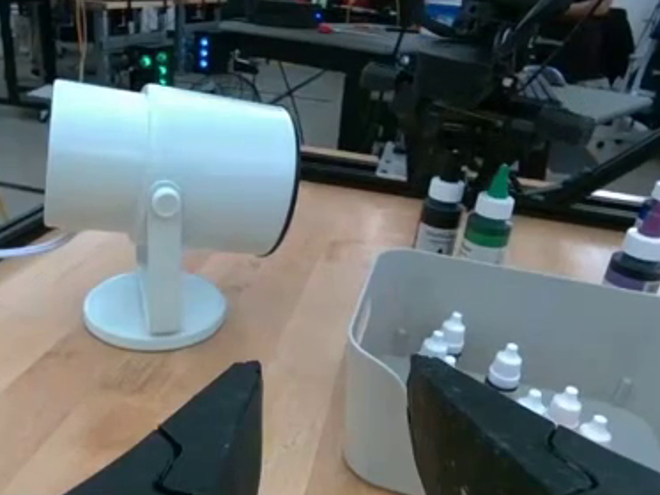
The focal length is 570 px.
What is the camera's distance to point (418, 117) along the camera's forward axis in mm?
469

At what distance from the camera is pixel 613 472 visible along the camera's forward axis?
64mm

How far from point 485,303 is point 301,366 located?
128 mm

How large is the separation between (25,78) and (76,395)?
3937 millimetres

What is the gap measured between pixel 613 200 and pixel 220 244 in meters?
0.592

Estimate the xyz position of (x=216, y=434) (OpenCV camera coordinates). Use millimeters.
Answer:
(-15, 24, 71)

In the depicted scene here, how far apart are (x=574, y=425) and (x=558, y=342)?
0.282 feet

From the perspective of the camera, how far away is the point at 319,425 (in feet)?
1.057

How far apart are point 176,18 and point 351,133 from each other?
277.8cm

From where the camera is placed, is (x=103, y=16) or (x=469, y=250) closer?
(x=469, y=250)

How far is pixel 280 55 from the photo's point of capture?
121.7 centimetres

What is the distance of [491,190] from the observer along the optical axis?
457 millimetres

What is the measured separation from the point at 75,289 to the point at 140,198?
0.452 ft

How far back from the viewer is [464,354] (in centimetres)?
40.0

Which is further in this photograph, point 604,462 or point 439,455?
point 439,455

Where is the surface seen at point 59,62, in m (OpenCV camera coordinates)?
(-1.706, -1.165, 3.500)

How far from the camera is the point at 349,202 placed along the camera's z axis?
2.255ft

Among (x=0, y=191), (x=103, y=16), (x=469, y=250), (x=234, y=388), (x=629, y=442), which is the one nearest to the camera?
(x=234, y=388)

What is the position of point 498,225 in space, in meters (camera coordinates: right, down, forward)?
(0.129, -0.017, 0.459)

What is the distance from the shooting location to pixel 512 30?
1.293 feet

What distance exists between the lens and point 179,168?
1.094 ft

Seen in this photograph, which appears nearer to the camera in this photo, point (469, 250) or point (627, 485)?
point (627, 485)

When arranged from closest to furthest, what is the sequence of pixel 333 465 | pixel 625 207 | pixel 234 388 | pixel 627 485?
pixel 627 485, pixel 234 388, pixel 333 465, pixel 625 207
